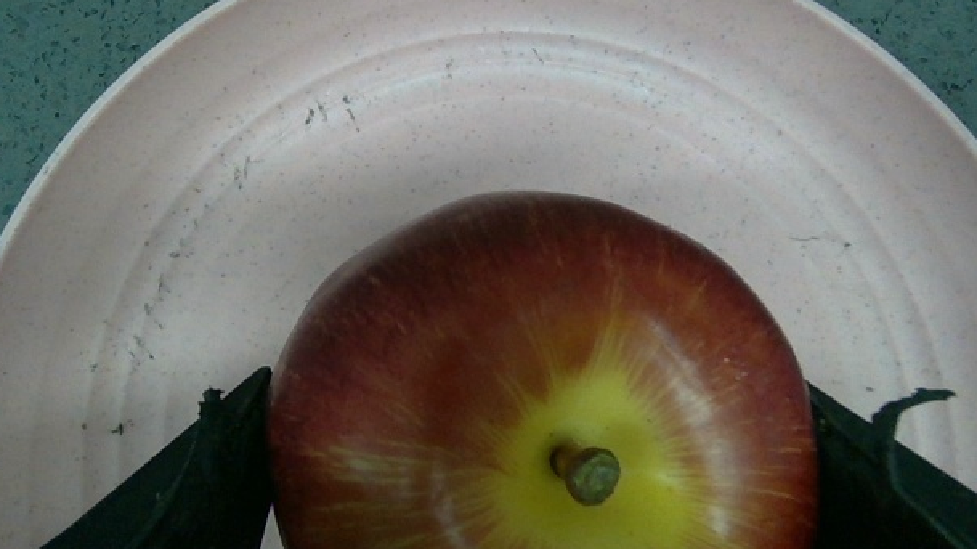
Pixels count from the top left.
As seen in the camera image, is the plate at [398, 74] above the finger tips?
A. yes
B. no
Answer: A.
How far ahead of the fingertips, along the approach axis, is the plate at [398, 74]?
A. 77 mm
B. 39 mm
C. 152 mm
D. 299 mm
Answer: A.
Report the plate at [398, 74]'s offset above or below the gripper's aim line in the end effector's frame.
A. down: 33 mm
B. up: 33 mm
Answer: B.
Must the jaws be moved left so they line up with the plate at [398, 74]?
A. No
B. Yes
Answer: B.
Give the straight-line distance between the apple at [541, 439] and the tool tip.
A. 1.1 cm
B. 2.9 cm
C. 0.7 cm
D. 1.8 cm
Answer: B.
